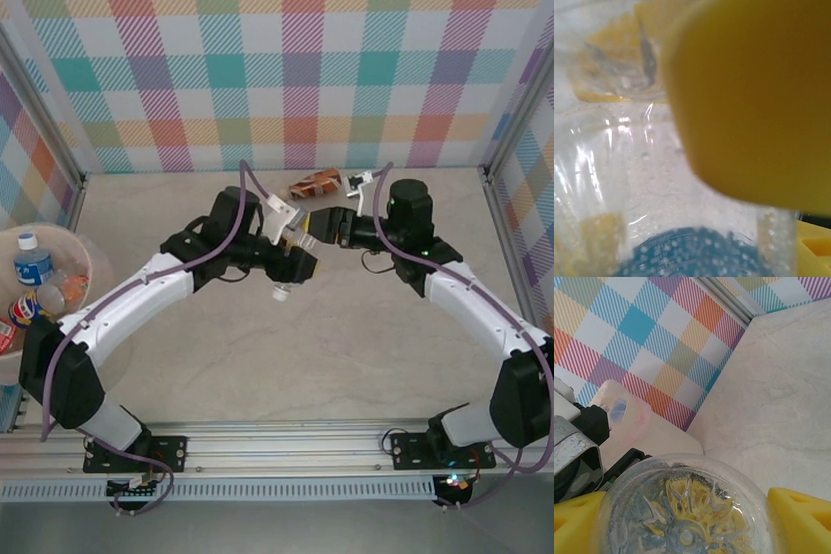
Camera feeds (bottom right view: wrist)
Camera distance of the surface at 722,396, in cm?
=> It's 67.3 centimetres away.
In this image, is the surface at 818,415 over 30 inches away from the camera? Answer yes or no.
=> No.
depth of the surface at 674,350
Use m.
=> I'd say 0.738 metres.
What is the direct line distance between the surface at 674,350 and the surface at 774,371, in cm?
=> roughly 33.6 centimetres
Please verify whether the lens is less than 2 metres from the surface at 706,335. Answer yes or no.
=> Yes.
